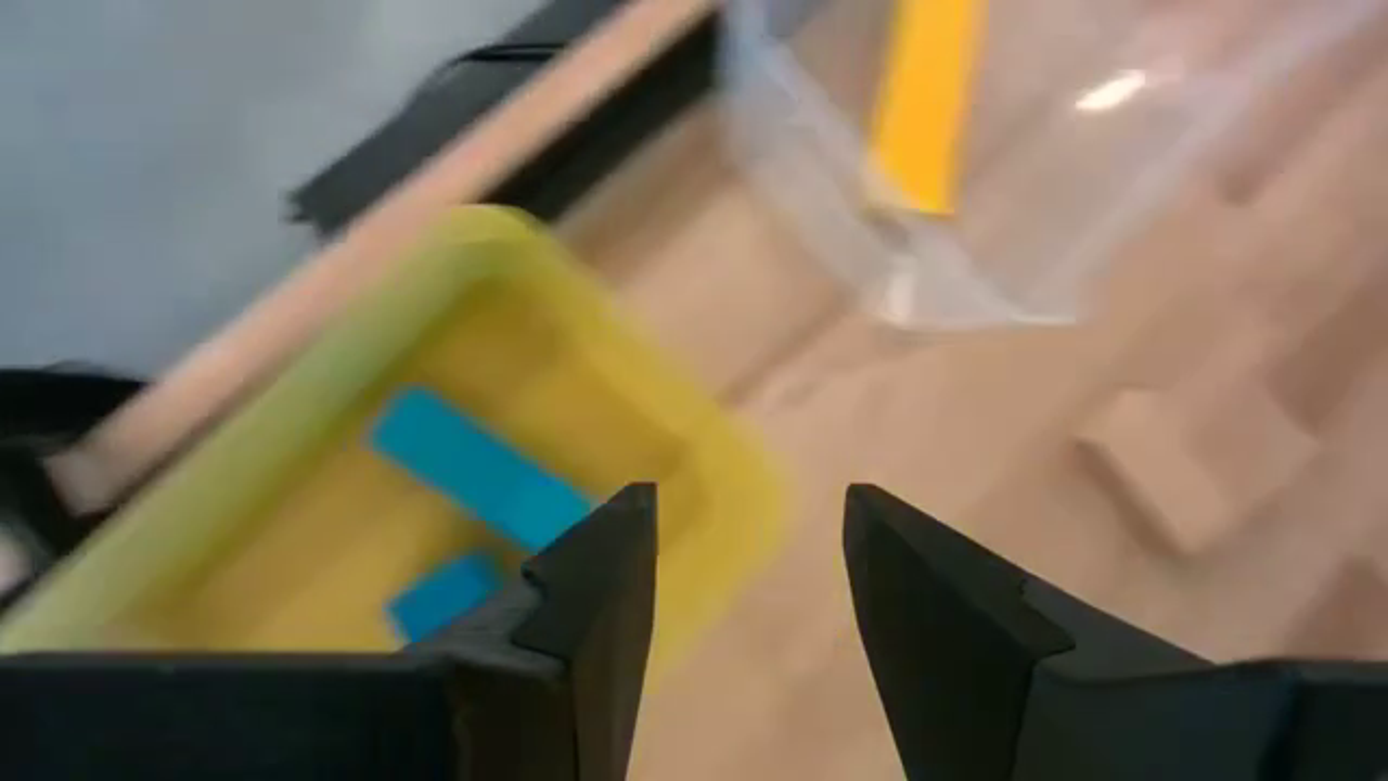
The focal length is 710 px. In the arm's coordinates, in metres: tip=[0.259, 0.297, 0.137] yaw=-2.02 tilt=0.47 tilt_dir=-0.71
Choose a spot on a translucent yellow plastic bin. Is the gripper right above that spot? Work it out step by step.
Translucent yellow plastic bin: pixel (256, 556)
Where the gripper would land: (677, 492)
Error right in the image ≈ -0.142 m
Error up in the image ≈ -0.021 m
Image right, in the arm's axes = (cos(yaw), sin(yaw)) = (cos(-2.02), sin(-2.02)) = (-0.434, -0.901)
Image up, in the arm's axes = (-sin(yaw), cos(yaw)) = (0.901, -0.434)
Move = error right × image right + error up × image up = -0.142 × (-0.434, -0.901) + (-0.021) × (0.901, -0.434) = (0.043, 0.137) m
Goal = tip + move = (0.259, 0.297) + (0.043, 0.137) = (0.302, 0.434) m
Distance to move = √(0.043² + 0.137²) = 0.144 m
Lined up (within 0.02 m)? 0.144 ≥ 0.02, so no
